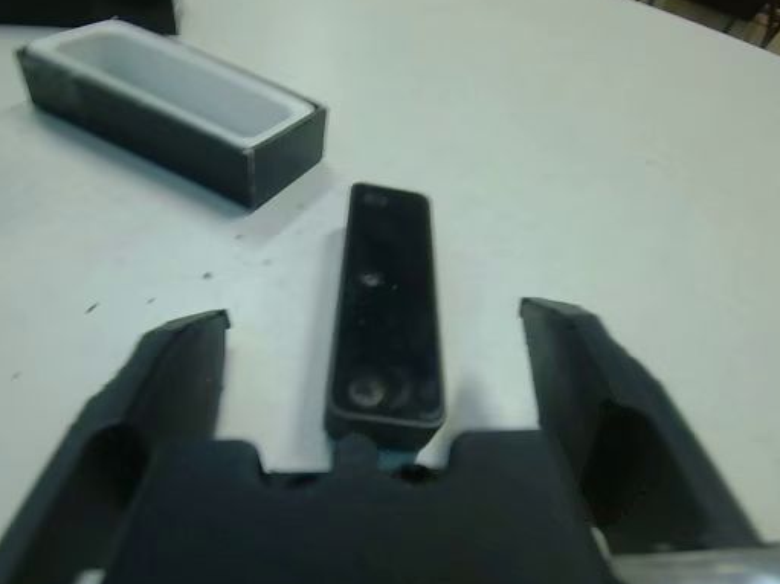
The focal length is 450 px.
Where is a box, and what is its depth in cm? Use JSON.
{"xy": [241, 148], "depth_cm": 14.0}
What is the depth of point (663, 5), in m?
2.043
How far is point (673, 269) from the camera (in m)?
0.179
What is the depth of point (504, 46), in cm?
31.4
